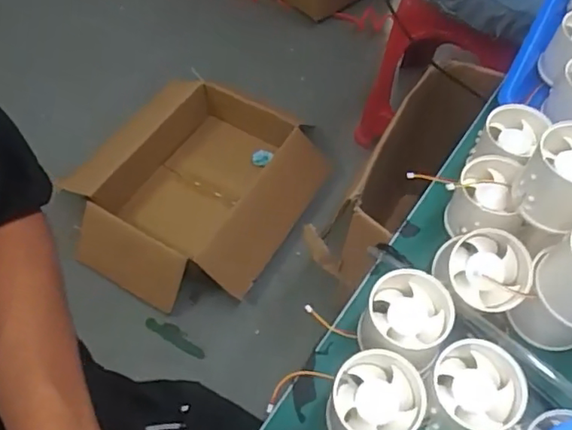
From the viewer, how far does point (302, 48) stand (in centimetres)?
177.6

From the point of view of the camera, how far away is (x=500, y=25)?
3.016ft

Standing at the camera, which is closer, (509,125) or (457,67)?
(509,125)

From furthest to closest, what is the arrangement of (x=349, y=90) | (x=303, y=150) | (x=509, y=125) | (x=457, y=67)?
(x=349, y=90), (x=303, y=150), (x=457, y=67), (x=509, y=125)

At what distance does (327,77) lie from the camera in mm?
1788

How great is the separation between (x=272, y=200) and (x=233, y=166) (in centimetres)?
17.3

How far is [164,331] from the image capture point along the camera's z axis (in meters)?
1.147

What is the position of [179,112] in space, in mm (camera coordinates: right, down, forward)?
(-275, -265, 1438)

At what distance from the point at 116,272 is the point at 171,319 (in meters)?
0.152

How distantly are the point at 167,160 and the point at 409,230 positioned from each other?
1039mm

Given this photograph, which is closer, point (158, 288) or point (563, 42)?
point (563, 42)

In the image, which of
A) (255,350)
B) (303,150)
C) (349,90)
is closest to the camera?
(255,350)

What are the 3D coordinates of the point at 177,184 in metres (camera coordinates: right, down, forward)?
(-0.257, -0.072, 1.329)

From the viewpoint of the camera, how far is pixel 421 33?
106.6 centimetres

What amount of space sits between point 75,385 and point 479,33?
2.901ft

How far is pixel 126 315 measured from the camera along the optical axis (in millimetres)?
1161

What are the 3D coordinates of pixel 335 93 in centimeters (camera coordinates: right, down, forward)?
(16.1, -39.9, 180.5)

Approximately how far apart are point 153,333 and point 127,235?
8.06 inches

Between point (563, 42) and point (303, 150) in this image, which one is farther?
point (303, 150)

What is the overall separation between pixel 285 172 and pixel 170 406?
2.583 ft

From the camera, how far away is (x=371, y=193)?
903 mm

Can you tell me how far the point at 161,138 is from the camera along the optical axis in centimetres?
143.5

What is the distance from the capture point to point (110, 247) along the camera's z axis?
1.167 meters
